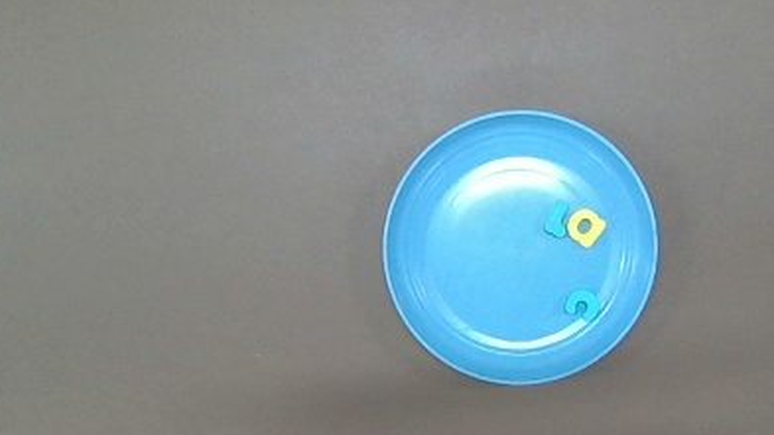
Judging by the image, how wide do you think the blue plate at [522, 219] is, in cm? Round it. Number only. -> 20
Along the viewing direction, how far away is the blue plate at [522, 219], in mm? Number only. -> 563
